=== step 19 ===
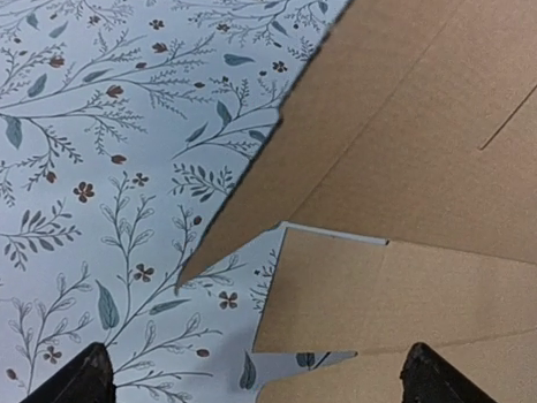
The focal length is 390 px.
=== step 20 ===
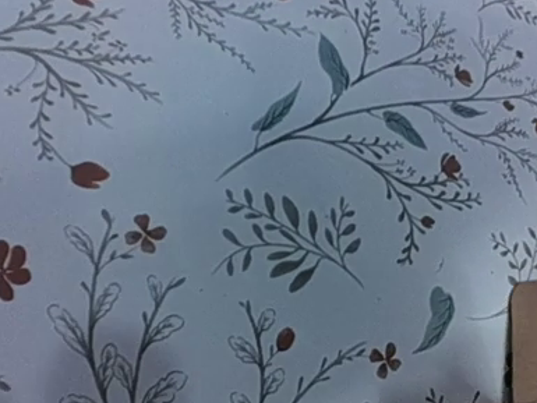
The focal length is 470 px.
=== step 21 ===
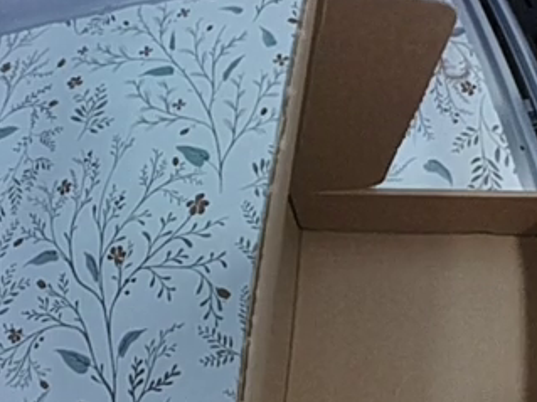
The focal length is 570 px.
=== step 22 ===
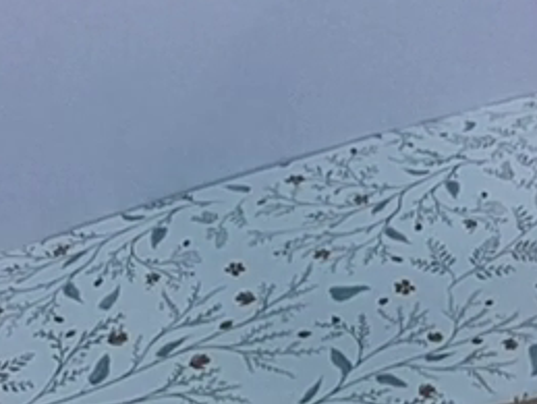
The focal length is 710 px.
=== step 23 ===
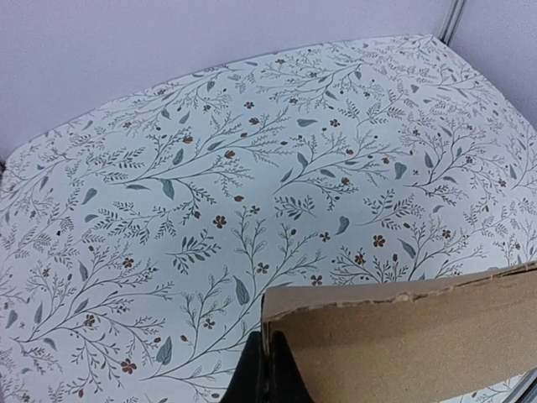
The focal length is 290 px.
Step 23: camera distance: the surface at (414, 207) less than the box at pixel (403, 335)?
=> No
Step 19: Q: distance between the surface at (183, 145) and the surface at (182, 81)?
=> Approx. 0.075 m
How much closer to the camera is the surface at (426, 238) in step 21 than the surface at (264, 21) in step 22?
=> 0.266 m
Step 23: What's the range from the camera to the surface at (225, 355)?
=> Approx. 0.075 m
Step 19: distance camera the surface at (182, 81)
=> Approx. 0.353 m
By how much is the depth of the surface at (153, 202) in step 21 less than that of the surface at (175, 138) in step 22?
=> 0.212 m
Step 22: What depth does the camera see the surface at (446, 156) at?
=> Approx. 0.715 m
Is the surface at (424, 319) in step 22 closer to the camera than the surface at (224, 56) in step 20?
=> No
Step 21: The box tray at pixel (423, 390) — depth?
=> Approx. 0.342 m
